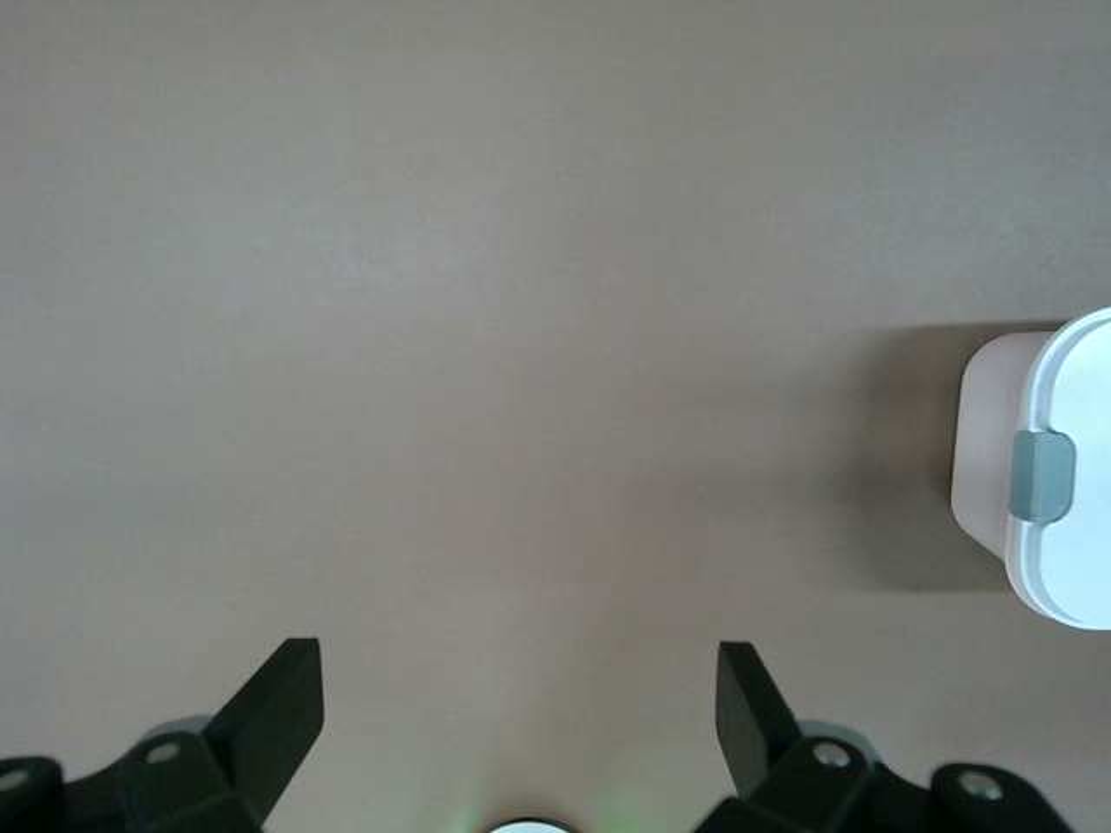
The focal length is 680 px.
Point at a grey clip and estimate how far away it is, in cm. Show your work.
Position in the image: (1044, 478)
Endpoints: (1039, 524), (1045, 431)
Span in the image = √((1045 - 1039)² + (524 - 431)²) = 93 px
Physical span ≈ 6.8 cm
Distance from the camera = focal length · physical span / span in the image = 680 · 6.8 / 93 = 49.7 cm
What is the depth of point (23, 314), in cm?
63.7
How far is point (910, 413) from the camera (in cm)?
62.7
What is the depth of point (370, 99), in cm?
59.6
